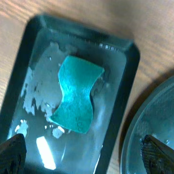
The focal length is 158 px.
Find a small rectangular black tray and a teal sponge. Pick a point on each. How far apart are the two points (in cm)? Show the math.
Small rectangular black tray: pixel (20, 63), depth ≈ 25.8 cm
Teal sponge: pixel (76, 93), depth ≈ 25.5 cm
Offset across the image ≈ 10.6 cm
Depth offset = 25.8 - 25.5 = 0.3 cm
Distance = √(offset across the image² + depth offset²) = √(10.6² + 0.3²) = 10.6 cm
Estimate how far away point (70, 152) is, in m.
0.284
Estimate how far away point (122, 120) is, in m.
0.260
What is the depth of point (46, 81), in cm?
28.3
